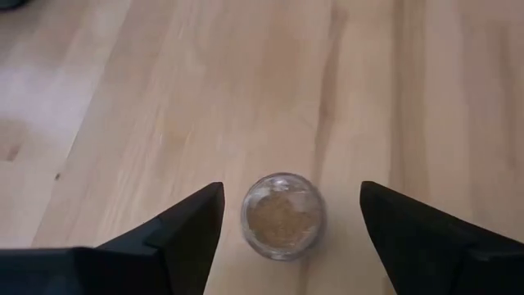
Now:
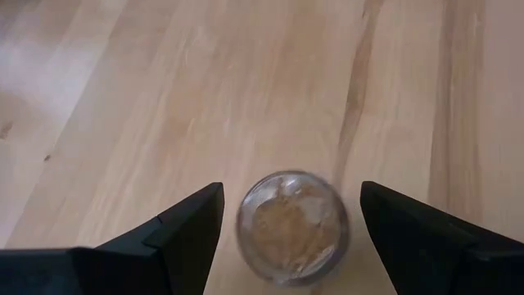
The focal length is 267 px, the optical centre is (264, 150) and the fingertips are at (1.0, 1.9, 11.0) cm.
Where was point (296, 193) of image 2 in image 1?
[285, 189]
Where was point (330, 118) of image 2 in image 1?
[306, 126]
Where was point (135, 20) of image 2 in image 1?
[129, 47]
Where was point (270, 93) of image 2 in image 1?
[255, 107]
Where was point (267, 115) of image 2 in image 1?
[254, 125]
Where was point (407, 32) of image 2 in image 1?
[365, 50]
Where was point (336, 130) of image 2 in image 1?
[311, 136]
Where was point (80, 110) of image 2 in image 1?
[84, 131]
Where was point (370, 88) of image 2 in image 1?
[338, 100]
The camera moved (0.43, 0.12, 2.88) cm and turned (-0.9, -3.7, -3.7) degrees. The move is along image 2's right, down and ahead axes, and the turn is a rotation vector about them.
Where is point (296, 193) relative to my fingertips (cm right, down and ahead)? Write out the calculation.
In image 1: (285, 189)
Lens distortion: small
With the camera's turn undone = (285, 189) rotated by (0.9, 3.7, 3.7) degrees = (300, 187)
Shift in y = 187 - 193 = -6 px, too small to triangulate
Depth by eye ≈ 10.9 cm
Right of the camera = (x - centre x) · depth / focal length = (296 - 264) · 10.9 / 267 = 1.3 cm
Down from the camera = (y - centre y) · depth / focal length = (193 - 150) · 10.9 / 267 = 1.8 cm
Offset = (right, down, depth) - fingertips = (1.3, 1.8, 10.9) - (1.0, 1.9, 11.0) = (0.3, -0.1, -0.1) cm
Would the fingertips close on that exact spot? yes
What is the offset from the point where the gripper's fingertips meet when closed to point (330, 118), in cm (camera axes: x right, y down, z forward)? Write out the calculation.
In image 1: (306, 126)
Lens distortion: small
With the camera's turn undone = (306, 126) rotated by (0.9, 3.7, 3.7) degrees = (326, 125)
Shift in y = 125 - 118 = 7 px, too small to triangulate
Depth by eye ≈ 15.6 cm
Right of the camera = (x - centre x) · depth / focal length = (330 - 264) · 15.6 / 267 = 3.9 cm
Down from the camera = (y - centre y) · depth / focal length = (118 - 150) · 15.6 / 267 = -1.9 cm
Offset = (right, down, depth) - fingertips = (3.9, -1.9, 15.6) - (1.0, 1.9, 11.0) = (2.9, -3.8, 4.6) cm
Would the fingertips close on that exact spot? no
